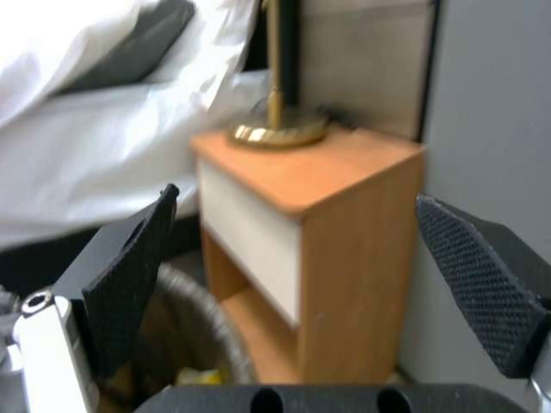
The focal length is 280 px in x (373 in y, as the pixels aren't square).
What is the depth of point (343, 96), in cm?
67.3
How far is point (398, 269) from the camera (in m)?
0.57
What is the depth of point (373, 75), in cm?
59.7
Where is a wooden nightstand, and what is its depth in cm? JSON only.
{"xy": [309, 227], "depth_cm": 36.7}
